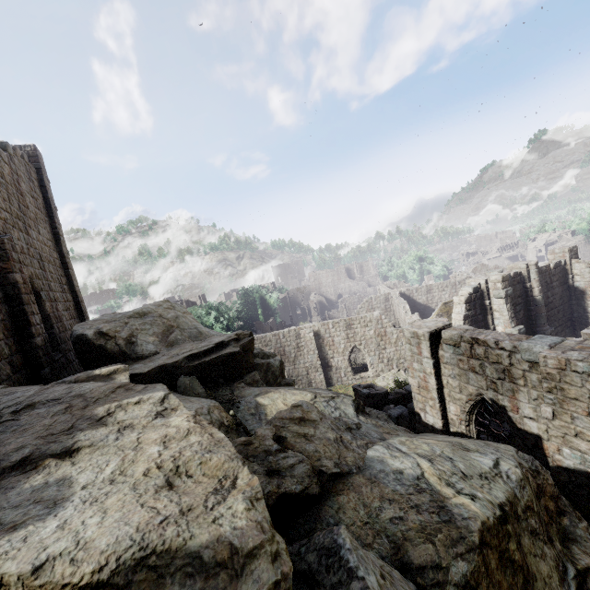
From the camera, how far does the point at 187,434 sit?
11.9ft

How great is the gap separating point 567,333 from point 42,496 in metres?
30.3

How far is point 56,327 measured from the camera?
41.5ft

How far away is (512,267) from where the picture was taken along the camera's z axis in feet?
68.8

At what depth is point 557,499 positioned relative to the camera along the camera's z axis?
5.55 meters

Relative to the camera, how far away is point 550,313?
851 inches

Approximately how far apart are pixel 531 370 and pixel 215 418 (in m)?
8.27

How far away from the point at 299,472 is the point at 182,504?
2.84 metres

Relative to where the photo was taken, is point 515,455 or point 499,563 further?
point 515,455

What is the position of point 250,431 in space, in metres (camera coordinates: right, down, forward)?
(-1.12, 3.43, 7.38)

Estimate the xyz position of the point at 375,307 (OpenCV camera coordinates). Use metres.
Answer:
(10.18, 1.57, 37.22)

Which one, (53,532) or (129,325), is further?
(129,325)

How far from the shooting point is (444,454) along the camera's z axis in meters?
5.27

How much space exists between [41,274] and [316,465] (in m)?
14.1

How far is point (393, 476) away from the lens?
4.86 m

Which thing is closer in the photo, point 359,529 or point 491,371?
point 359,529

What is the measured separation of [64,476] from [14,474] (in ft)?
2.31

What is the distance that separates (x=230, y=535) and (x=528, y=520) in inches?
194

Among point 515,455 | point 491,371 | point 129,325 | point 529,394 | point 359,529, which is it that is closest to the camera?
point 359,529

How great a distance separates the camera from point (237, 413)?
8.58 m

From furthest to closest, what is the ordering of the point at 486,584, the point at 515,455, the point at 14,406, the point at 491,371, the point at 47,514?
the point at 491,371 → the point at 515,455 → the point at 14,406 → the point at 486,584 → the point at 47,514

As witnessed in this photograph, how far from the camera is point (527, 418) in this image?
8195 mm

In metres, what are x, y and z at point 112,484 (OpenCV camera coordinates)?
(-1.80, 1.87, 2.91)
